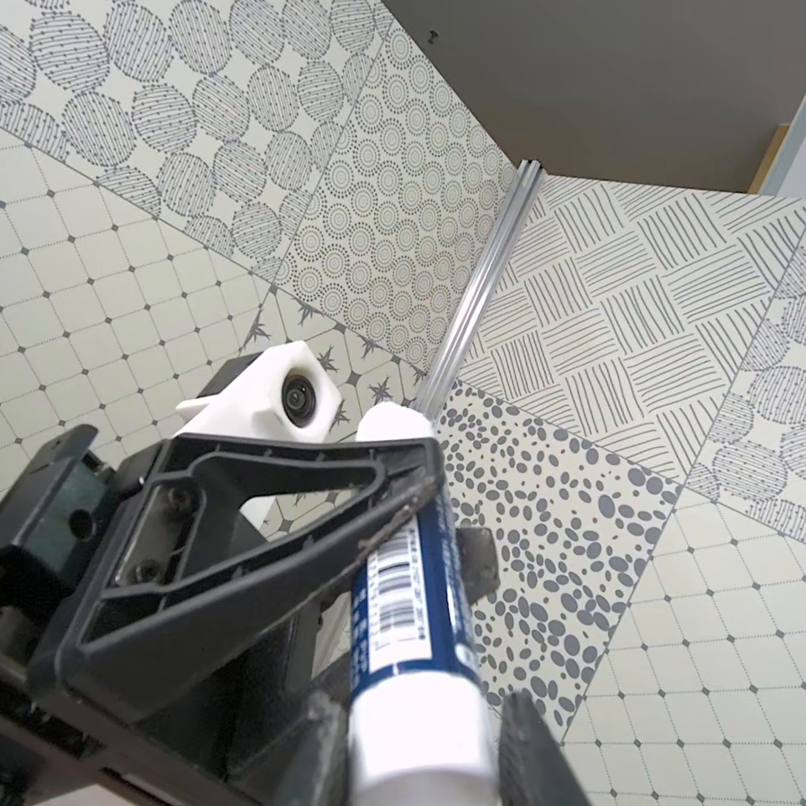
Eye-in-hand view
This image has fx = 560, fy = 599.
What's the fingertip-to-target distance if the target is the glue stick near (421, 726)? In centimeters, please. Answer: That's about 0.6 cm.
